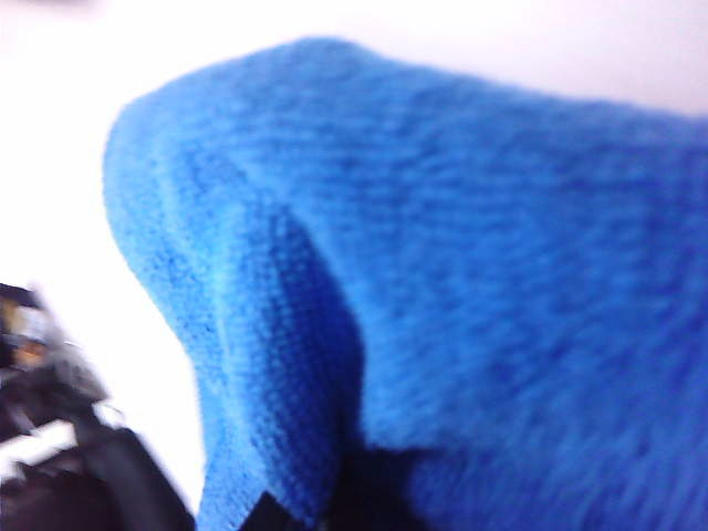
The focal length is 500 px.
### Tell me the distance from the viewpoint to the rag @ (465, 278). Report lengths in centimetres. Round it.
7

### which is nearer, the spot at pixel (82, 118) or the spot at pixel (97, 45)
spot at pixel (97, 45)

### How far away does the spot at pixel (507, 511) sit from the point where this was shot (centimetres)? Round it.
8

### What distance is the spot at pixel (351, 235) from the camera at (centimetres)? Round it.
8

